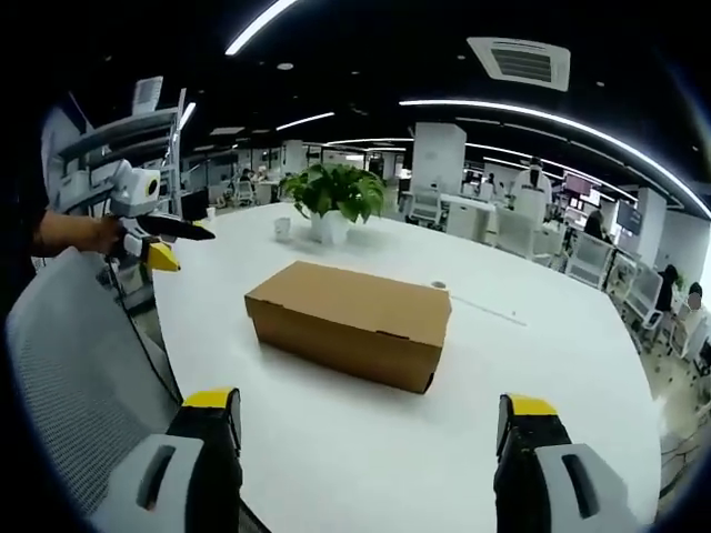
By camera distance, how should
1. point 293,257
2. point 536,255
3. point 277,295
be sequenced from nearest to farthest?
point 277,295 < point 293,257 < point 536,255

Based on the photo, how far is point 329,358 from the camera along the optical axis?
12.82 inches

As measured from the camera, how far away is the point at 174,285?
51.0 cm

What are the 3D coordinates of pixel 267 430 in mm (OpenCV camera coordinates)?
(-123, 177, 227)

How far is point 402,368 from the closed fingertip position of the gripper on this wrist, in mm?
170

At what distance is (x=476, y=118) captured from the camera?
12.966 ft

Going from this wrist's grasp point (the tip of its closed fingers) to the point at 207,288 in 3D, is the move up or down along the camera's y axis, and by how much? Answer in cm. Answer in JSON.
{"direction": "up", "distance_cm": 4.9}

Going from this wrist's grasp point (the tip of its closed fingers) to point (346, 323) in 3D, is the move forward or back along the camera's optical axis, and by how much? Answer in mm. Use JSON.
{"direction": "forward", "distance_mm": 158}

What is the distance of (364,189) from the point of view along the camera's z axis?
0.738 metres

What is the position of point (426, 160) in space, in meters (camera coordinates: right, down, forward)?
(1.443, -3.106, 5.103)

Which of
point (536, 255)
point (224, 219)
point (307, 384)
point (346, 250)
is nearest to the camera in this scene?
point (307, 384)

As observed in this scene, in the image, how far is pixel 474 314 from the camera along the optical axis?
0.485m

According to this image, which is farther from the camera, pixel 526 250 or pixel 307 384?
pixel 526 250

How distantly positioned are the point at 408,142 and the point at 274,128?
3.635m

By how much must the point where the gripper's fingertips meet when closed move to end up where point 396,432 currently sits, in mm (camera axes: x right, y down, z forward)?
(23, 123, 115)

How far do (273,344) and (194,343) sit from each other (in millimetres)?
163

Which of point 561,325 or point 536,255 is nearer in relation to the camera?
point 561,325

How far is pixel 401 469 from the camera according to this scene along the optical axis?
0.198 meters

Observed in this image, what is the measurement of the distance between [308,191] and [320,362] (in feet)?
1.997

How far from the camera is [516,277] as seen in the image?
0.696 meters

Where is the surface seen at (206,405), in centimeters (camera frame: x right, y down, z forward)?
(-7.1, 5.3, 7.5)

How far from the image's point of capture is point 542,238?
2.137 meters

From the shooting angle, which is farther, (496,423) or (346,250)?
(346,250)

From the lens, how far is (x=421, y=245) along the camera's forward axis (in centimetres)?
89.9

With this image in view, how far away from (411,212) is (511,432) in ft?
11.958

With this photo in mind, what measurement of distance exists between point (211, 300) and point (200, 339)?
146mm

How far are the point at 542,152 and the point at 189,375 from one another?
7.171 metres
